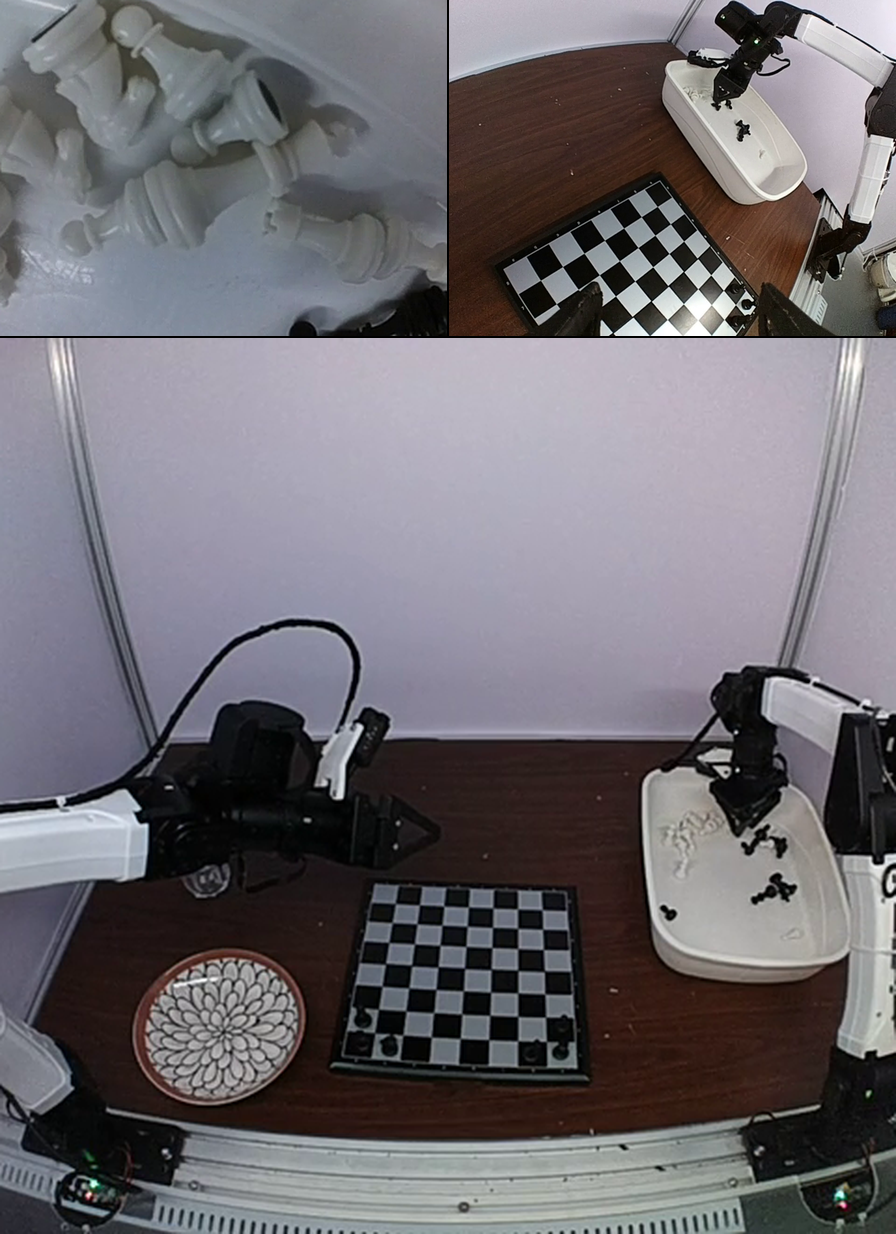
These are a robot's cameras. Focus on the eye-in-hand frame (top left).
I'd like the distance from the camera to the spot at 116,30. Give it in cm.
7.6 centimeters
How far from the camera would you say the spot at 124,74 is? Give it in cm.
8.2 centimeters
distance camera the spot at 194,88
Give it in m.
0.079 meters
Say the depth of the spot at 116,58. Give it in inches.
3.1 inches
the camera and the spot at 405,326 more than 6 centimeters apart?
Yes
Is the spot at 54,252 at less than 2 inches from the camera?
No
